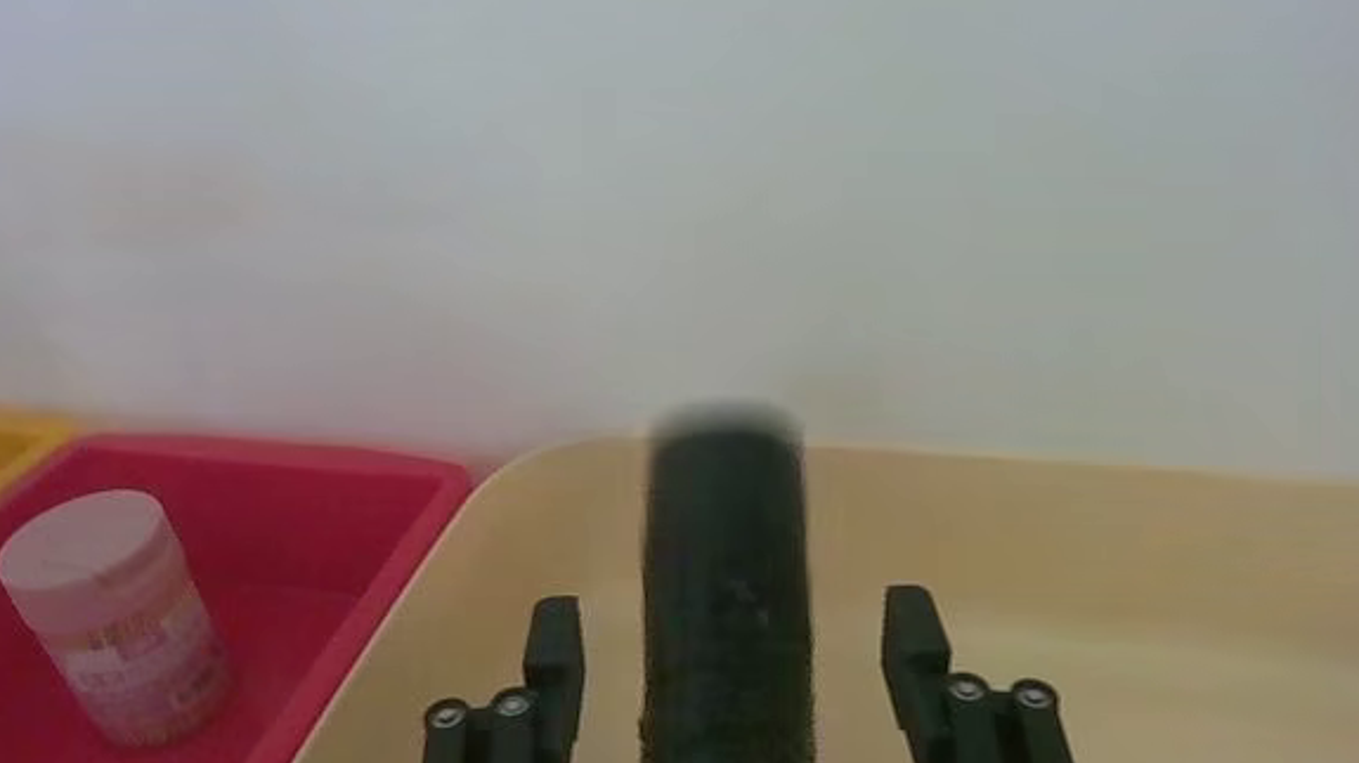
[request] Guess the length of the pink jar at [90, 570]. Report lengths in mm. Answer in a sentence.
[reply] It's 89 millimeters long.
